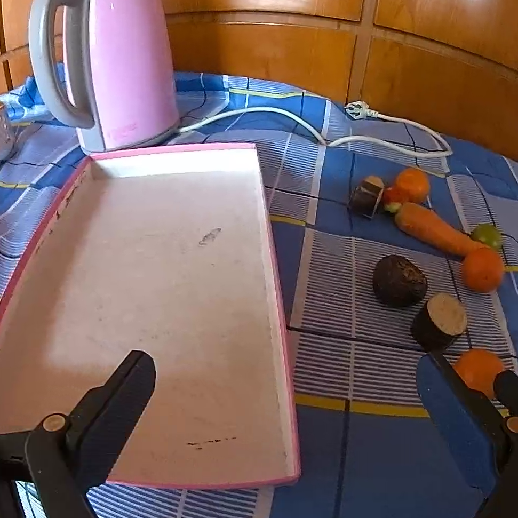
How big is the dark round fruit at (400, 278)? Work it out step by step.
Physical span ~ 4.0 cm
Edge pixels: (400, 255), (400, 309)
Span in the image = 309 - 255 = 54 px
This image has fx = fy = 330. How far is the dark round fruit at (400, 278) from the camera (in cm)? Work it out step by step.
Distance from the camera = focal length * physical span / span in the image = 330 * 4.0 / 54 = 24.4 cm
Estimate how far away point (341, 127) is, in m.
0.442
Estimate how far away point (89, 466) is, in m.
0.057
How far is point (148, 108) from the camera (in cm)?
33.5
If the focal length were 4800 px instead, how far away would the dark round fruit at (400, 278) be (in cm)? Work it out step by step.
Distance from the camera = focal length * physical span / span in the image = 4800 * 4.0 / 54 = 355.6 cm
